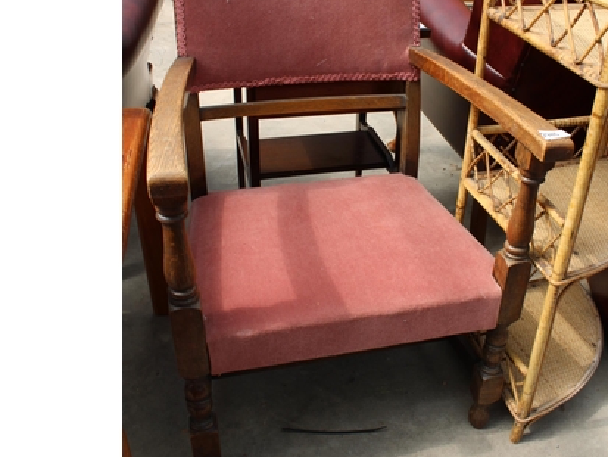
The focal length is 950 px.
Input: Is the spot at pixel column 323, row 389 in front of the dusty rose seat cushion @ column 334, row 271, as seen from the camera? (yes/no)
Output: No
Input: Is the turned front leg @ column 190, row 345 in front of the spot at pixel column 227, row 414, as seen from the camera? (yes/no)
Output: Yes
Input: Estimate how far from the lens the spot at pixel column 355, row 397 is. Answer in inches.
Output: Approximately 76.4 in
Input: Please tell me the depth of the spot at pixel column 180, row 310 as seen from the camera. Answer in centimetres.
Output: Approximately 152.1 cm
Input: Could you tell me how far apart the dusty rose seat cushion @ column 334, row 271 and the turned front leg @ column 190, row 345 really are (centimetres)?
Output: Approximately 27.8 cm
